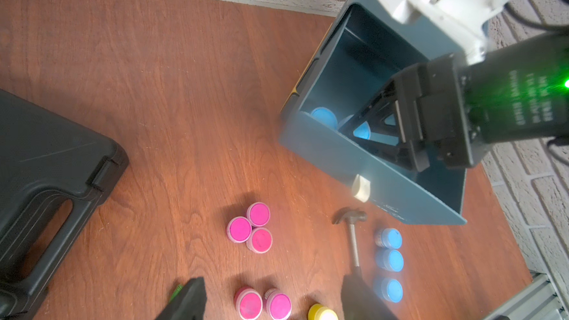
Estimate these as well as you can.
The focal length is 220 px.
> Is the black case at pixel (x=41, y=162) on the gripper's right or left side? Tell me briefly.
Left for the black case.
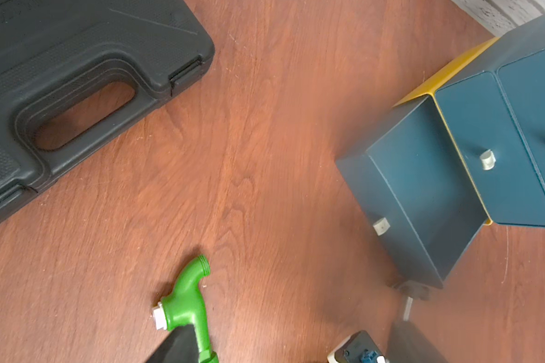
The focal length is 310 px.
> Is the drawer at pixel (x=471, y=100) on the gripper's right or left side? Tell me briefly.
Right for the drawer at pixel (x=471, y=100).
